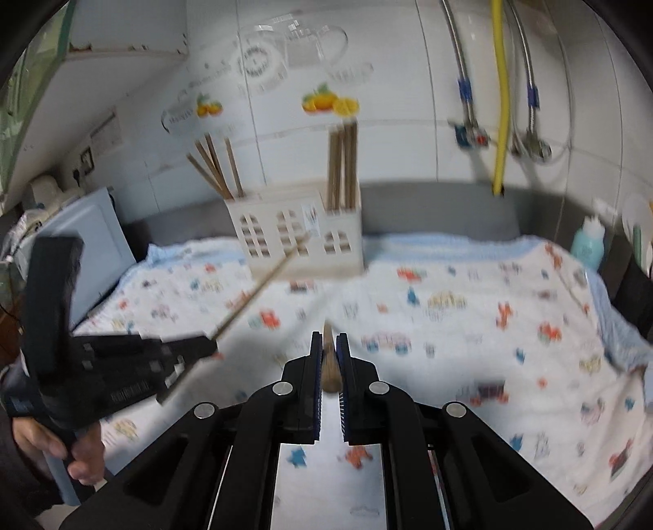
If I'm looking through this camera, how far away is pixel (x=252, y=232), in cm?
36.3 centimetres
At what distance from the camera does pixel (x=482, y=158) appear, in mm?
361 millimetres
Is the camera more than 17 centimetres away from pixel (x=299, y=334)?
yes
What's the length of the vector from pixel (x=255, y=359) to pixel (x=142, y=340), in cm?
14.0 centimetres
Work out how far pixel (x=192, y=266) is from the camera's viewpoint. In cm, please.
49.4 centimetres
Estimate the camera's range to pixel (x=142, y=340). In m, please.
0.164 metres
